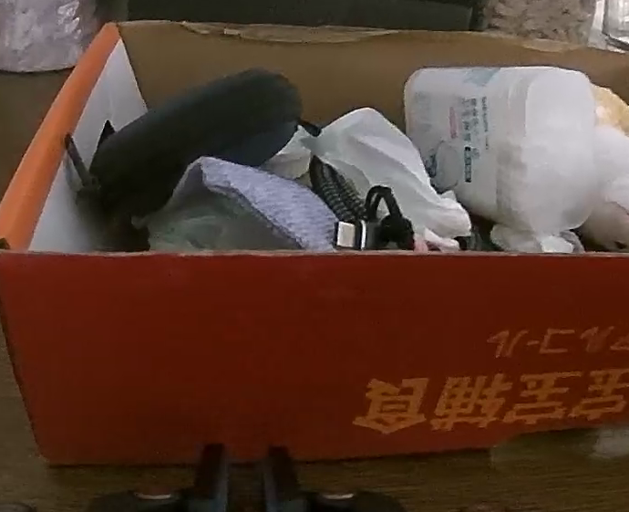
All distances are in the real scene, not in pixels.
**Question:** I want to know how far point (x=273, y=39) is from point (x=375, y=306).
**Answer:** 22.7 centimeters

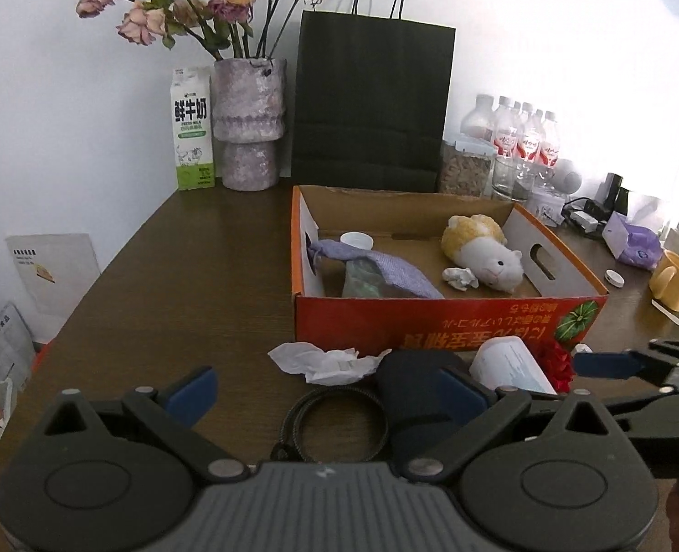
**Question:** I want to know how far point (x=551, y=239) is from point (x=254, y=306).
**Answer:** 37.8 centimeters

